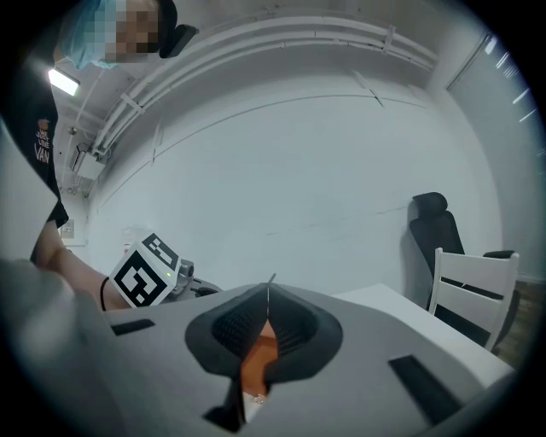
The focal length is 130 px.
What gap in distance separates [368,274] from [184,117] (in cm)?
233.2

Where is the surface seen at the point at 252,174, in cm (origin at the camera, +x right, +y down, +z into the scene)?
(-14.0, -30.9, 87.6)

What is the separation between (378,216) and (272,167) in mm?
782

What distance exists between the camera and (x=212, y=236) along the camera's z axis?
2.896 feet

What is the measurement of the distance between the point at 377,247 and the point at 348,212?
0.983 ft

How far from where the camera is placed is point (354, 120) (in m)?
0.786

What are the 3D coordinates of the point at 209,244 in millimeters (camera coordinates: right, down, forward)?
(-458, 192, 880)

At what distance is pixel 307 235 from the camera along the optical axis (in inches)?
30.35

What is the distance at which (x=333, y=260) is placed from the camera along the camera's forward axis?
2.388ft

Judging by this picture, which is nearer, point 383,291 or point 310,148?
point 383,291

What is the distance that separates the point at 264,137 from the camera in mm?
894

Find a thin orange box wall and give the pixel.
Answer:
[257,358]

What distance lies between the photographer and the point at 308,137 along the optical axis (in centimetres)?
83.4

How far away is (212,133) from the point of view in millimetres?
995

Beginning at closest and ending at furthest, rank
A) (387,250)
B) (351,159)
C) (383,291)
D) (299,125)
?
1. (383,291)
2. (387,250)
3. (351,159)
4. (299,125)

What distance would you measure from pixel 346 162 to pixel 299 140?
37.4 cm

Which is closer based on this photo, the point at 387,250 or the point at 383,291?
the point at 383,291

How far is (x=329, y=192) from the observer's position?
77.3 cm
